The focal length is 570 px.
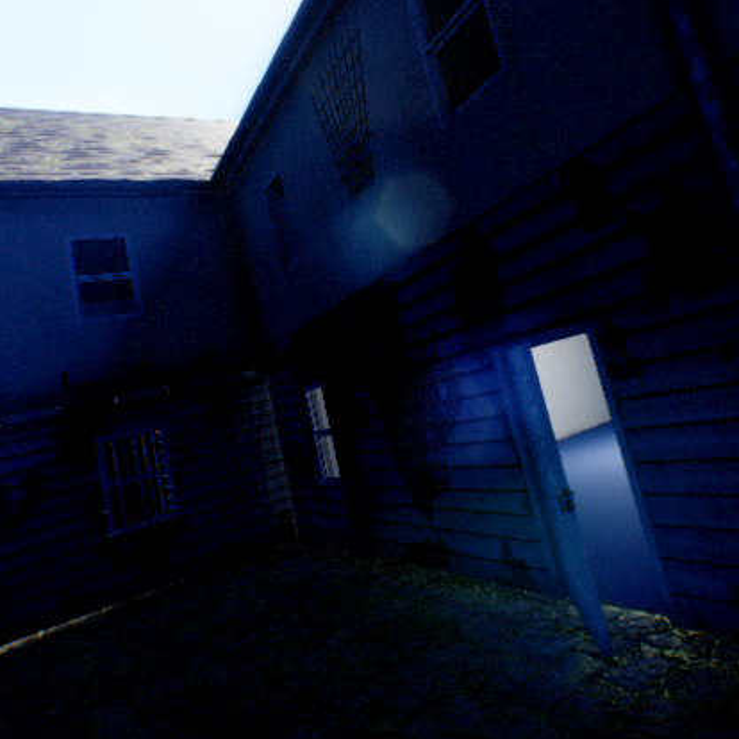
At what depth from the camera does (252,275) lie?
11047mm

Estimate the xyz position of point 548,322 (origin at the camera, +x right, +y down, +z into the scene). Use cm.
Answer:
(151, -40, 465)

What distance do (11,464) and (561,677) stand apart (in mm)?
8676

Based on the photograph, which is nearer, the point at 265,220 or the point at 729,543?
the point at 729,543

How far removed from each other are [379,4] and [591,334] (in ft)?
14.4

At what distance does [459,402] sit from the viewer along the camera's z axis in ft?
19.6

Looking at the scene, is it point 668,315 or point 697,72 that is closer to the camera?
point 697,72

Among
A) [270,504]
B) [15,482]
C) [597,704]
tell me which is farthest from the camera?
[270,504]

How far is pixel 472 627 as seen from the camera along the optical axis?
515cm

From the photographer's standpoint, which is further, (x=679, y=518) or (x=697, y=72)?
(x=679, y=518)

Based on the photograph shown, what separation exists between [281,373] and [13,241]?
15.9 ft

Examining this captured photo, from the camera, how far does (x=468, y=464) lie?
604 cm

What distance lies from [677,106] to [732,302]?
130cm

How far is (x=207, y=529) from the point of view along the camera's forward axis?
10.6 metres

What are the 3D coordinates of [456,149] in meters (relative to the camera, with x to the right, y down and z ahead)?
(0.83, -2.13, 5.24)

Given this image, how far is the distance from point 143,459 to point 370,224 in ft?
20.7

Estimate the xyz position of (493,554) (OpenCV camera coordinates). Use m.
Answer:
(1.28, 1.85, 5.96)

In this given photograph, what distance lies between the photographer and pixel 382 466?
773cm

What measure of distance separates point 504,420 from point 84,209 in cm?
870

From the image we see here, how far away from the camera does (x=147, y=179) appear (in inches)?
422

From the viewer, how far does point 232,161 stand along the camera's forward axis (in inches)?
396

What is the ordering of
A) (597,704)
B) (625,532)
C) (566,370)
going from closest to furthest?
(597,704)
(625,532)
(566,370)

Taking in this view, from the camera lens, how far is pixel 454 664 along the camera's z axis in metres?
4.61
